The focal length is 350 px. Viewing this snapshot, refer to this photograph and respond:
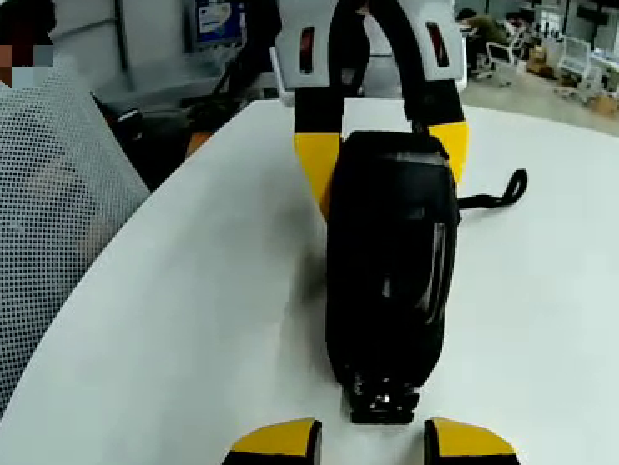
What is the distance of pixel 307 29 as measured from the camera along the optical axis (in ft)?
0.50

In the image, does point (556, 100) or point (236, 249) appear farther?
point (556, 100)

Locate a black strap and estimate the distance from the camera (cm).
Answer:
(506, 199), 23.6 cm

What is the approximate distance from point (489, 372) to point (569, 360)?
4.6cm

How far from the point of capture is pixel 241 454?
8.1cm

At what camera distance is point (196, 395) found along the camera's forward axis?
0.14 metres

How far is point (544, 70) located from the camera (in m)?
3.10

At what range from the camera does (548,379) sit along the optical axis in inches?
4.87

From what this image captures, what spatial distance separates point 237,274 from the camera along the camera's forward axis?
203 millimetres

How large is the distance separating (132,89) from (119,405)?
1378mm

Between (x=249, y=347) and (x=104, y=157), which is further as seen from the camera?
(x=104, y=157)

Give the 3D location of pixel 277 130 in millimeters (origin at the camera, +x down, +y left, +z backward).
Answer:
(-116, 39, -393)

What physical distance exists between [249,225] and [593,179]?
1.100 feet

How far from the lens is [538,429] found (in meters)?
0.11

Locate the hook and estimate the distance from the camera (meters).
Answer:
(384, 405), 0.119 meters

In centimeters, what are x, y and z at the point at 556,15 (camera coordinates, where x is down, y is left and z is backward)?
(-325.8, -336.2, -345.5)

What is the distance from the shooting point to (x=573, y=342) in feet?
0.45

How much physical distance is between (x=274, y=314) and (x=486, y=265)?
12.3 centimetres

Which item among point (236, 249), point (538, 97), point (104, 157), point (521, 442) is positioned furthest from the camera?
point (538, 97)
